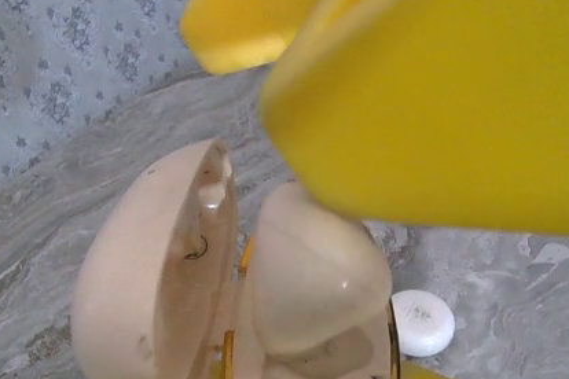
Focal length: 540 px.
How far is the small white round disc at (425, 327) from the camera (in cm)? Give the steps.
True size ≈ 4.3 cm
Edges: (419, 291), (430, 354)
Size in pixels = √((430 − 419)² + (354 − 291)²) = 64 px
Depth = focal length × true size ÷ size in pixels = 540 × 4.3 ÷ 64 = 36.3 cm
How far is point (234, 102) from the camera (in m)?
0.654
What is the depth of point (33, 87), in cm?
57.6
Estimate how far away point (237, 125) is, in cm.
60.8
